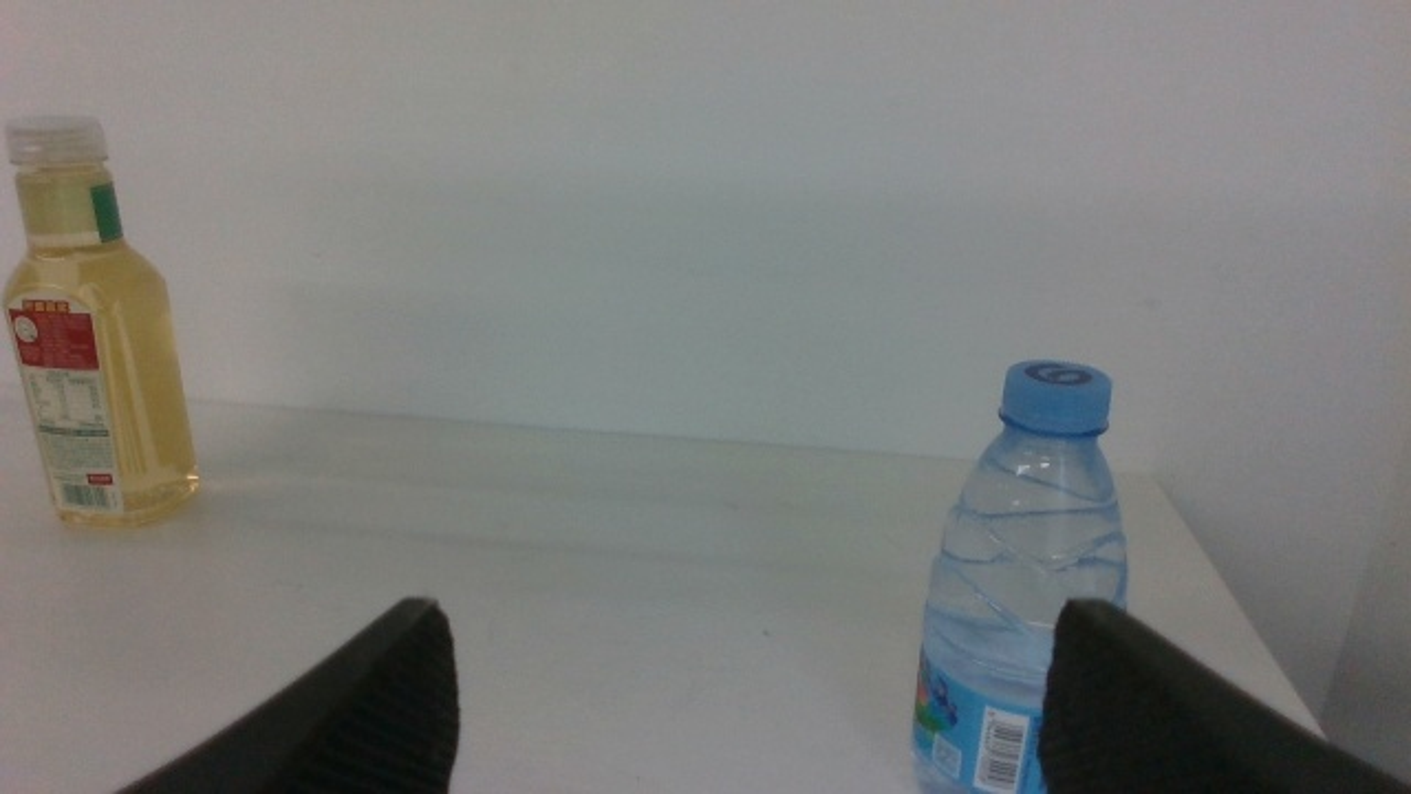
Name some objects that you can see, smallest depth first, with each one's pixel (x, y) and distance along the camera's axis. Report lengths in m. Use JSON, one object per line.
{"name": "blue plastic water bottle", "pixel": [1032, 528], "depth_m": 0.312}
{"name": "yellow oil bottle", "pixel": [91, 334], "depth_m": 0.491}

